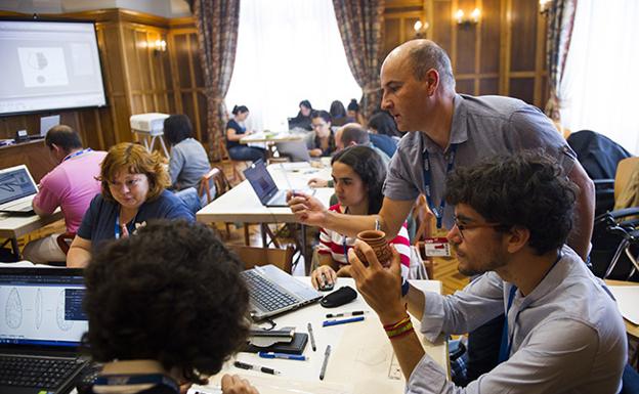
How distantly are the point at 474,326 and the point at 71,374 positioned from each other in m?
1.17

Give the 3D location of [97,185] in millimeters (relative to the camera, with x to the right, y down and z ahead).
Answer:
(-1538, -78, 3180)

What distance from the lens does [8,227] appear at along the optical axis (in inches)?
116

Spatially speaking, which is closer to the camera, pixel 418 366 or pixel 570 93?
pixel 418 366

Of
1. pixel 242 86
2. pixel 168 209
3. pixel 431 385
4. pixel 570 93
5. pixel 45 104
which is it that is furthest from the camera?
pixel 242 86

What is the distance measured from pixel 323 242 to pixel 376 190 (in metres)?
0.37

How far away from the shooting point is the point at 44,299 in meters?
1.30

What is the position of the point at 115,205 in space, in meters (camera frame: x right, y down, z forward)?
(-1.02, 0.04, 2.28)

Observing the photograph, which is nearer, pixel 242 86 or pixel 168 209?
pixel 168 209

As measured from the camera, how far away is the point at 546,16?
638cm

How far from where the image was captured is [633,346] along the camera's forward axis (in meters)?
2.37

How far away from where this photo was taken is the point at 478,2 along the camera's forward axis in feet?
23.0

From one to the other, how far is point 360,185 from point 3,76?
248 inches

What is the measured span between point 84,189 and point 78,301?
6.83 ft

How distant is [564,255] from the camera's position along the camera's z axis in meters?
1.16

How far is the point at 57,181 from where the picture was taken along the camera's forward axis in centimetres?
304

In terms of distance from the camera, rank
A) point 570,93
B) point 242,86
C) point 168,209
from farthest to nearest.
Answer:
point 242,86, point 570,93, point 168,209

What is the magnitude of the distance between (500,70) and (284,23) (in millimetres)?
3775

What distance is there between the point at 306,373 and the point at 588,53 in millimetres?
5440

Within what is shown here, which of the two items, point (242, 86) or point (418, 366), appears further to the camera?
point (242, 86)

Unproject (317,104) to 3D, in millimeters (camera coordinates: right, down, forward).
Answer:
(-28, -1674, 8328)

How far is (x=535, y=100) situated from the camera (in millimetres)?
7129

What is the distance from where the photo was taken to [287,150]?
525 cm
